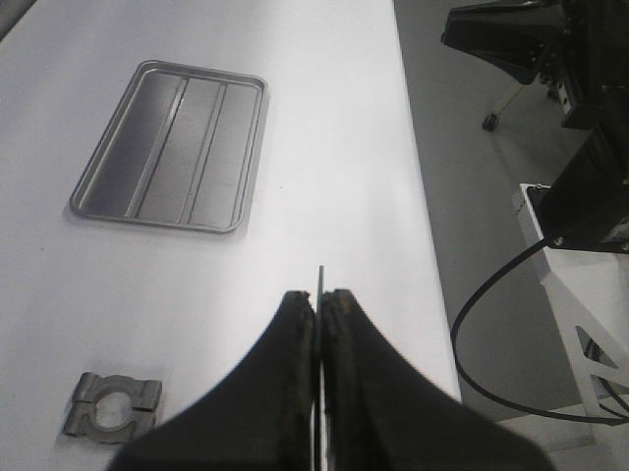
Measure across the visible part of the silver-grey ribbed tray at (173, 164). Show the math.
Actual size ≈ 14.9 cm
Edge pixels: (103, 135), (255, 160)
Size in the image = √((255 - 103)² + (160 - 135)²) = 154 px
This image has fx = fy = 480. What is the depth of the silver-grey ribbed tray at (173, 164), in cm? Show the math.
Distance = focal length · actual size / size in the image = 480 · 14.9 / 154 = 46.4 cm
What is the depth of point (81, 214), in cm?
41.2
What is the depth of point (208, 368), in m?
0.348
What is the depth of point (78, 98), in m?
0.517
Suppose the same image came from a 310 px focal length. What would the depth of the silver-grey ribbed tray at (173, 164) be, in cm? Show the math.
Distance = focal length · actual size / size in the image = 310 · 14.9 / 154 = 30.0 cm
